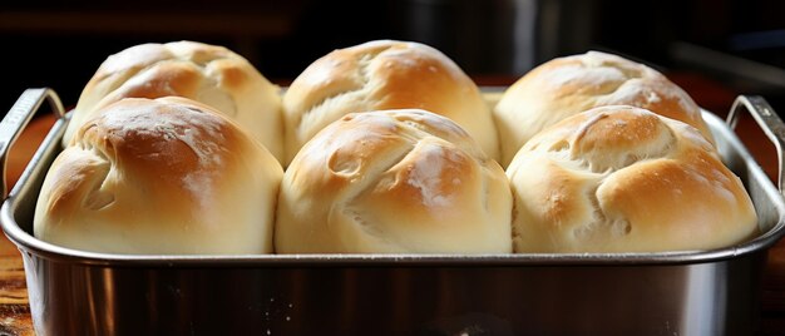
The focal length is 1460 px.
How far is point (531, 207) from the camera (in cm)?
58.1
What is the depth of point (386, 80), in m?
0.688
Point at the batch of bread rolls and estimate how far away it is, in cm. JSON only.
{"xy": [385, 161], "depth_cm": 57.6}
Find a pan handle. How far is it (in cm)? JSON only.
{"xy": [764, 123], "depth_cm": 66.3}
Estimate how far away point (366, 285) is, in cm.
53.4
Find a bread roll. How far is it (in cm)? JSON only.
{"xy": [625, 187], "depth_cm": 56.9}
